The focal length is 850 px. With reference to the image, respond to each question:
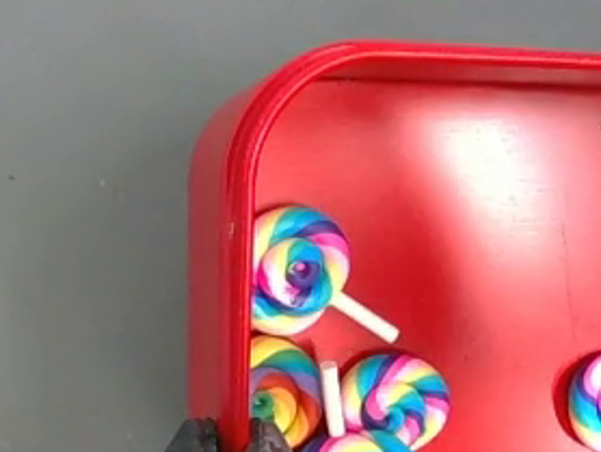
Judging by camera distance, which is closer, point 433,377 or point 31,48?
point 433,377

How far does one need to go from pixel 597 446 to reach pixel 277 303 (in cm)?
9.0

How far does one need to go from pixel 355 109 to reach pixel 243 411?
87 mm

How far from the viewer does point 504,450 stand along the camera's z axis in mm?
204

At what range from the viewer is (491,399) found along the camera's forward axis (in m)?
0.203

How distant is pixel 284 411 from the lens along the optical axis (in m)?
0.181

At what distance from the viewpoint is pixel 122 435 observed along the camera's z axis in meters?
0.212

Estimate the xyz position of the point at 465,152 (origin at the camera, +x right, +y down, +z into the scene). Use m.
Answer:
(0.037, -0.016, 0.198)

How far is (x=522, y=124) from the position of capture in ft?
0.661

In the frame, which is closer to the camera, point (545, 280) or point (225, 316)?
point (225, 316)

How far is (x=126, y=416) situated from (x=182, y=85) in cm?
8.8

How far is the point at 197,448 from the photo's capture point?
0.408 feet

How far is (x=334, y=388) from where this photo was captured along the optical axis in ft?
0.608

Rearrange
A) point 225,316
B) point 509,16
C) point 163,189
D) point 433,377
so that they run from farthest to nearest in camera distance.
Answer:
point 509,16 → point 163,189 → point 433,377 → point 225,316

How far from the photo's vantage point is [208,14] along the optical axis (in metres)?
0.232

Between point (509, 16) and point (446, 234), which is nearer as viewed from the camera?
point (446, 234)

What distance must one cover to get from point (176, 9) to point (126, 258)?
0.067 metres

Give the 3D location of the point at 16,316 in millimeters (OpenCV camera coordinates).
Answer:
(-73, 23, 212)

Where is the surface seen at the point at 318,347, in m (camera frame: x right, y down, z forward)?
(0.004, 0.027, 0.189)

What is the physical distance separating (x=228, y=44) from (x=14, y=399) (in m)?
0.109

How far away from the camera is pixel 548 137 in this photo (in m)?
0.203

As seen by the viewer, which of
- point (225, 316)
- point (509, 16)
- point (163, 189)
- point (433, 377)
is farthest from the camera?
point (509, 16)
